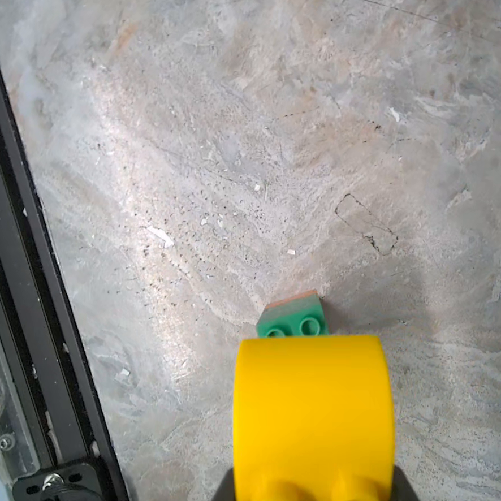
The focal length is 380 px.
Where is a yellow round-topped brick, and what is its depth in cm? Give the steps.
Location: (313, 410)
Edges: (234, 465), (393, 461)
Size in the image = sqrt((393 - 234)^2 + (465 - 461)^2) = 159 px
Actual size ≈ 3.2 cm
Depth = focal length * actual size / size in the image = 380 * 3.2 / 159 = 7.6 cm
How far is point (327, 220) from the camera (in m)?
0.306
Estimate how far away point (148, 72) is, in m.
0.294
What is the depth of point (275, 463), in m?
0.075
